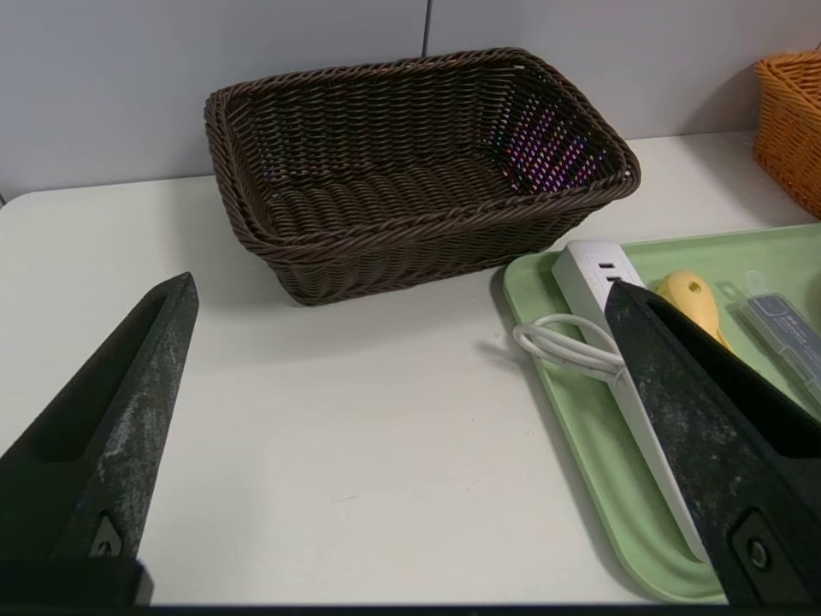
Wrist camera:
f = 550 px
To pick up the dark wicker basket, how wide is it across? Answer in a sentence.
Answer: Edge to edge, the dark wicker basket spans 190mm.
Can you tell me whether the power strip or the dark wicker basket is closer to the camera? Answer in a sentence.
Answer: The power strip and the dark wicker basket differ in depth, and the closer of them is the power strip.
